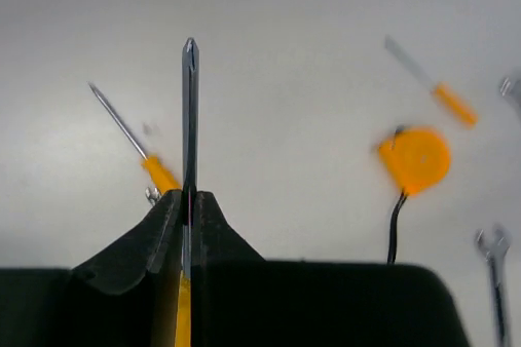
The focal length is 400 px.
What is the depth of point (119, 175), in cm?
39.2
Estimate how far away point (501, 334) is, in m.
0.370
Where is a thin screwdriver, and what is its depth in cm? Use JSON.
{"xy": [445, 95], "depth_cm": 39.3}
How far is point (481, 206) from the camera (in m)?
0.386
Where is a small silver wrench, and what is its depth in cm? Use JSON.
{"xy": [492, 249], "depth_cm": 38.2}
